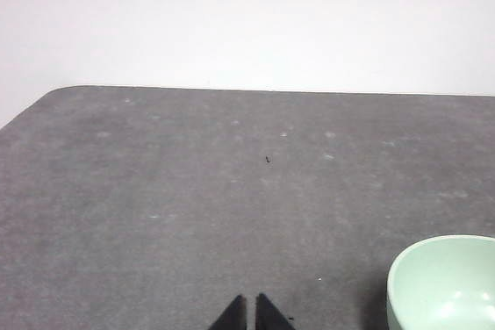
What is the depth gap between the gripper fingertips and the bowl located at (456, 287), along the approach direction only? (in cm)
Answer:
approximately 13.1 cm
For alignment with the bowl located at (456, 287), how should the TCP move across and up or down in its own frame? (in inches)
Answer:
right 5.4 in, down 2.9 in
